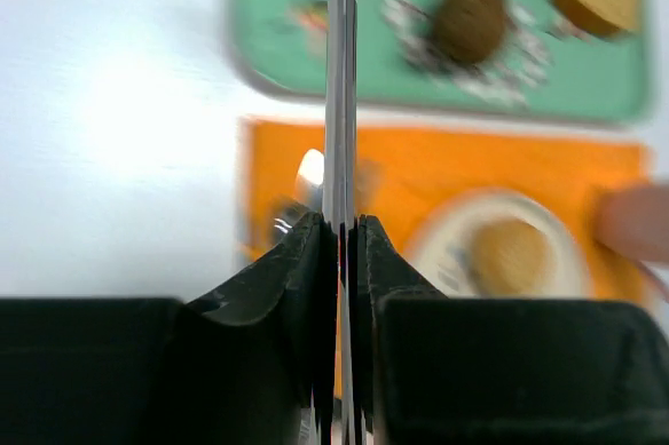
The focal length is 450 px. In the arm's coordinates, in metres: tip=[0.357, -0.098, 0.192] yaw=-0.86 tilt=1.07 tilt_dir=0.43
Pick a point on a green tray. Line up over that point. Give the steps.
Green tray: pixel (553, 73)
Where the gripper would land: (236, 227)
Offset right in the image ≈ 0.298 m
Offset up in the image ≈ 0.151 m
Image right, in the arm's axes = (cos(yaw), sin(yaw)) = (cos(-0.86), sin(-0.86)) = (0.652, -0.758)
Image up, in the arm's axes = (-sin(yaw), cos(yaw)) = (0.758, 0.652)
Move = offset right × image right + offset up × image up = 0.298 × (0.652, -0.758) + 0.151 × (0.758, 0.652) = (0.309, -0.127) m
New position = tip + move = (0.357, -0.098) + (0.309, -0.127) = (0.666, -0.225) m
Length of the move = √(0.309² + (-0.127)²) = 0.334 m
Lined up to begin with (within 0.02 m)? 0.334 ≥ 0.02, so no
